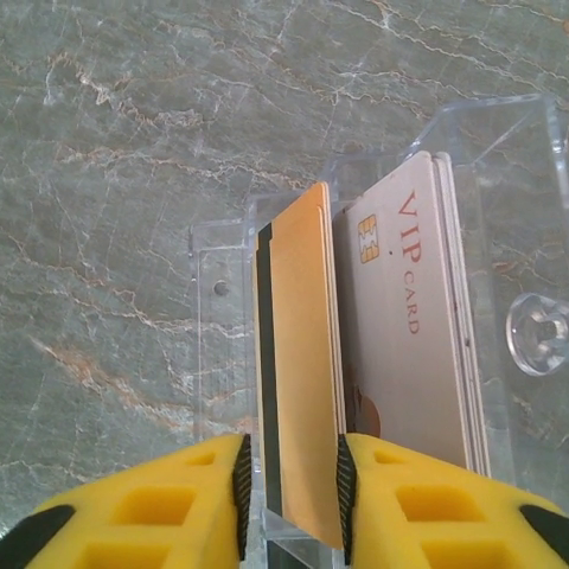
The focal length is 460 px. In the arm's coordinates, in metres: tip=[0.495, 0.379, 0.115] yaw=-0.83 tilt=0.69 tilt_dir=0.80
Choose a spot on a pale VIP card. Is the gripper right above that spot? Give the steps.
Pale VIP card: pixel (402, 321)
Going straight down, the gripper lands at: (300, 442)
Gap right in the picture ≈ 0.024 m
Gap up in the picture ≈ 0.027 m
Picture right, in the arm's axes = (cos(yaw), sin(yaw)) = (cos(-0.83), sin(-0.83)) = (0.675, -0.738)
Picture up, in the arm's axes = (-sin(yaw), cos(yaw)) = (0.738, 0.675)
Move = gap right × picture right + gap up × picture up = 0.024 × (0.675, -0.738) + 0.027 × (0.738, 0.675) = (0.036, 0.001) m
New position = tip + move = (0.495, 0.379) + (0.036, 0.001) = (0.531, 0.380) m
Distance to move = √(0.036² + 0.001²) = 0.036 m
Lined up (within 0.02 m)? 0.036 ≥ 0.02, so no
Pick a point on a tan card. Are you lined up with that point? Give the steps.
Tan card: pixel (307, 357)
Going straight down, the gripper lands at: (300, 442)
Gap right in the picture ≈ 0.002 m
Gap up in the picture ≈ 0.021 m
Picture right, in the arm's axes = (cos(yaw), sin(yaw)) = (cos(-0.83), sin(-0.83)) = (0.675, -0.738)
Picture up, in the arm's axes = (-sin(yaw), cos(yaw)) = (0.738, 0.675)
Move = gap right × picture right + gap up × picture up = 0.002 × (0.675, -0.738) + 0.021 × (0.738, 0.675) = (0.017, 0.013) m
New position = tip + move = (0.495, 0.379) + (0.017, 0.013) = (0.512, 0.392) m
Distance to move = √(0.017² + 0.013²) = 0.021 m
Lined up (within 0.02 m)? 0.021 ≥ 0.02, so no
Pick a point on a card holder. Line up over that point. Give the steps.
Card holder: pixel (550, 213)
Going straight down, the gripper lands at: (300, 442)
Gap right in the picture ≈ 0.104 m
Gap up in the picture ≈ 0.086 m
Picture right, in the arm's axes = (cos(yaw), sin(yaw)) = (cos(-0.83), sin(-0.83)) = (0.675, -0.738)
Picture up, in the arm's axes = (-sin(yaw), cos(yaw)) = (0.738, 0.675)
Move = gap right × picture right + gap up × picture up = 0.104 × (0.675, -0.738) + 0.086 × (0.738, 0.675) = (0.134, -0.019) m
New position = tip + move = (0.495, 0.379) + (0.134, -0.019) = (0.629, 0.360) m
Distance to move = √(0.134² + (-0.019)²) = 0.135 m
Lined up before moving (within 0.02 m)? 0.135 ≥ 0.02, so no
